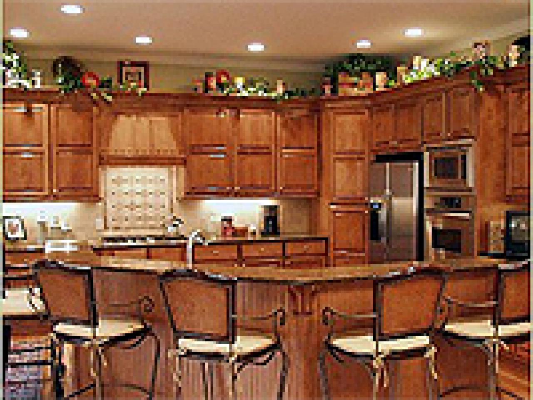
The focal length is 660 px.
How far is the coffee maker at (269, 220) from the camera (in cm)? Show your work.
Edge pixels: (269, 205), (270, 236)
Real size: about 38.9 cm
Apparent size = sqrt((270 - 269)^2 + (236 - 205)^2) = 31 px
Depth = focal length * real size / apparent size = 660 * 38.9 / 31 = 828.2 cm
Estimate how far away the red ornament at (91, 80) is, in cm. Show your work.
Edge pixels: (81, 80), (99, 80)
Real size: about 20.6 cm
Apparent size = 99 - 81 = 18 px
Depth = focal length * real size / apparent size = 660 * 20.6 / 18 = 755.3 cm
